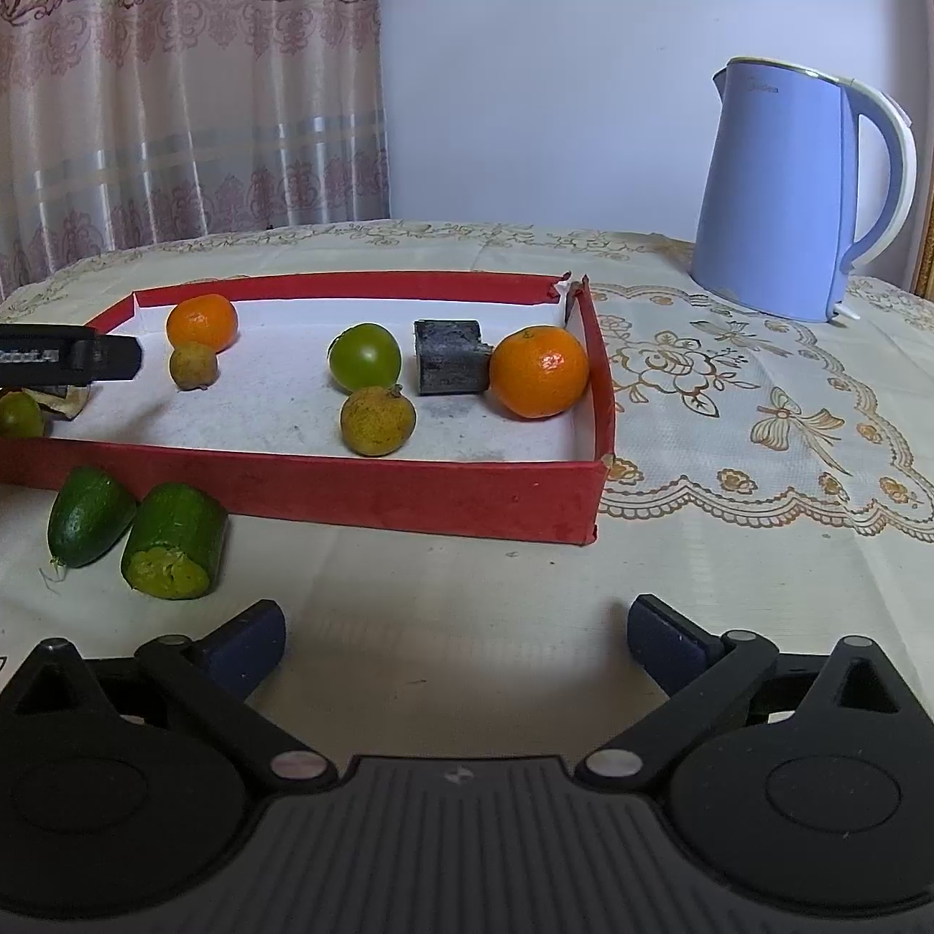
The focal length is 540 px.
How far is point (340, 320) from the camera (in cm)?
33.3
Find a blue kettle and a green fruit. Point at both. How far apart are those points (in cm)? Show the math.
Blue kettle: pixel (775, 248), depth ≈ 36.8 cm
Green fruit: pixel (363, 355), depth ≈ 24.8 cm
Gap in the image plane ≈ 34.3 cm
Depth gap = 36.8 - 24.8 = 12.0 cm
Total distance = sqrt(gap in the image plane^2 + depth gap^2) = sqrt(34.3^2 + 12.0^2) = 36.3 cm
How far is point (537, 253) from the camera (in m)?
0.491
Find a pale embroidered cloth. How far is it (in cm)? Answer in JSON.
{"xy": [807, 484], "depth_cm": 20.8}
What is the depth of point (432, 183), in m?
1.191
